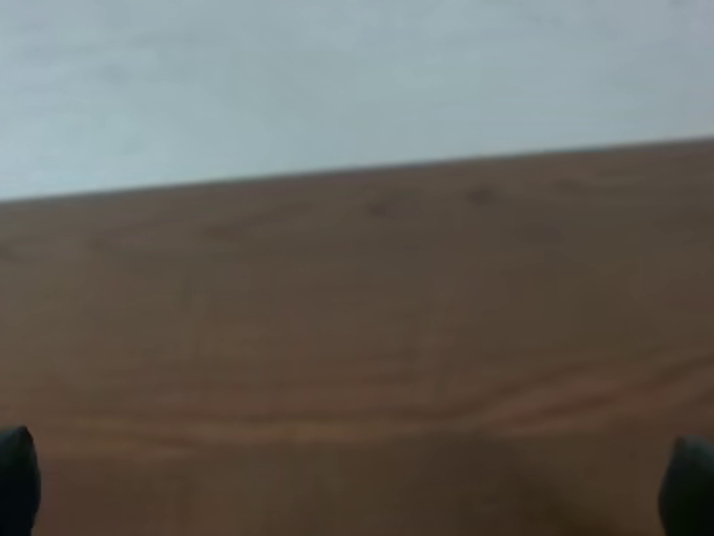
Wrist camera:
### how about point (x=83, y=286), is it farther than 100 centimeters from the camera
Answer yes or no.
no

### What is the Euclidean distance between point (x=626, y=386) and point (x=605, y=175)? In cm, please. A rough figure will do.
26 centimeters

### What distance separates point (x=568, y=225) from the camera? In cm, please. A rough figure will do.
49 centimeters

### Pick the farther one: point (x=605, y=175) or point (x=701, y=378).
point (x=605, y=175)

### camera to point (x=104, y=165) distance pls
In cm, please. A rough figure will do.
61 centimeters

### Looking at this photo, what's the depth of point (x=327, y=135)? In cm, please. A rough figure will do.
59 centimeters

